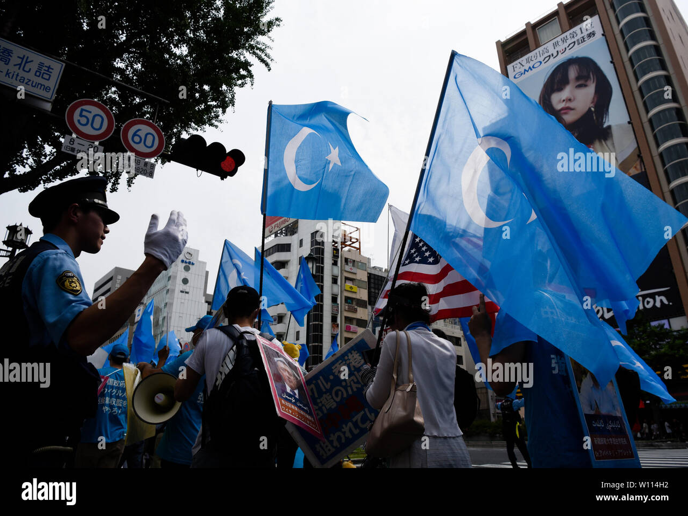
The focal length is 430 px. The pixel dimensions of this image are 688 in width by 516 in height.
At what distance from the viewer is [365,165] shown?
5859 mm

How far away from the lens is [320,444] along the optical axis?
114 inches

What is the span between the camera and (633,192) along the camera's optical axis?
10.3ft

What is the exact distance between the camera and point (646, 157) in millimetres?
37899

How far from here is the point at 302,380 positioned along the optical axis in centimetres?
304

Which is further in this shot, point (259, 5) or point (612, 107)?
point (612, 107)

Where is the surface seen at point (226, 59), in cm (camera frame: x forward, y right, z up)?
(981, -267, 451)

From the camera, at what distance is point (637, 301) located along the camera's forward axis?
337cm

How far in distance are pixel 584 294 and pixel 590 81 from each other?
48413 millimetres

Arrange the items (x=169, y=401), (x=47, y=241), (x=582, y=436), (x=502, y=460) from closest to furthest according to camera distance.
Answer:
(x=47, y=241), (x=582, y=436), (x=169, y=401), (x=502, y=460)

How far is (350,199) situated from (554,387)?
3.67 metres

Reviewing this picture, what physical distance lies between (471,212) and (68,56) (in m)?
8.42

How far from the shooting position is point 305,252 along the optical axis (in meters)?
55.9

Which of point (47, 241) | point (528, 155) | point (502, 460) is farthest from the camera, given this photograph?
point (502, 460)

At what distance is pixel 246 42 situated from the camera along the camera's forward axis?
33.0 ft

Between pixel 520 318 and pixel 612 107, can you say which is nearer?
pixel 520 318

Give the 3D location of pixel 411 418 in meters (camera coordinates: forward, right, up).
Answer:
(2.16, 0.34, -0.80)

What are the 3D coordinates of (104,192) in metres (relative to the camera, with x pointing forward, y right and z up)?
(2.29, -1.27, 0.35)

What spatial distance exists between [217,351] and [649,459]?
1529cm

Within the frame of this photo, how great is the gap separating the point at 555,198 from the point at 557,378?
4.10 ft

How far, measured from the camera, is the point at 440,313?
14.0 feet

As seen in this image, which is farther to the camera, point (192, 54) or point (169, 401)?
point (192, 54)

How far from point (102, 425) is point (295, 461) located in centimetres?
243
